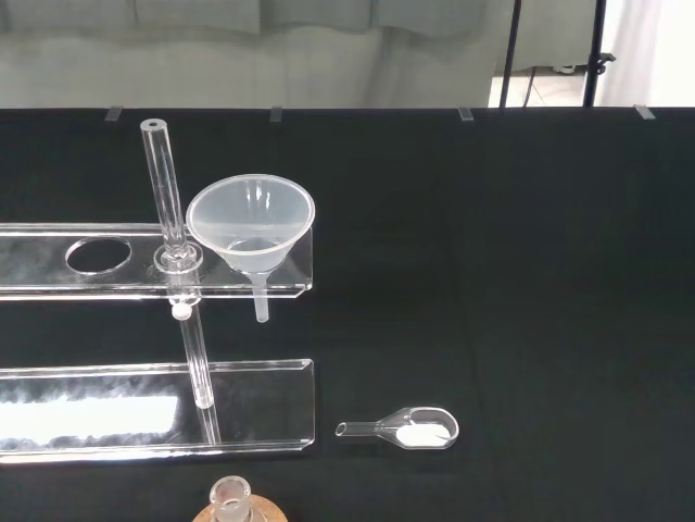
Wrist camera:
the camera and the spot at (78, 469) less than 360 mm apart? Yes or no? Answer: no
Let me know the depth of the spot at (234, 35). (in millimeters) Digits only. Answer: 1215
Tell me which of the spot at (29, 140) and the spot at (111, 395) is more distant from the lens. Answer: spot at (29, 140)
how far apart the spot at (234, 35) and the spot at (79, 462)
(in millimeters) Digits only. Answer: 876
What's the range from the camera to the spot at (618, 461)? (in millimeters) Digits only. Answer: 575
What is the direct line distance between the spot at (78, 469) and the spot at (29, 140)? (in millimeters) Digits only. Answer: 575
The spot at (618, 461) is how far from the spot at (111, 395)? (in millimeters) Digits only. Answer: 453
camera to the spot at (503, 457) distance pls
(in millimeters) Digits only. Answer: 574
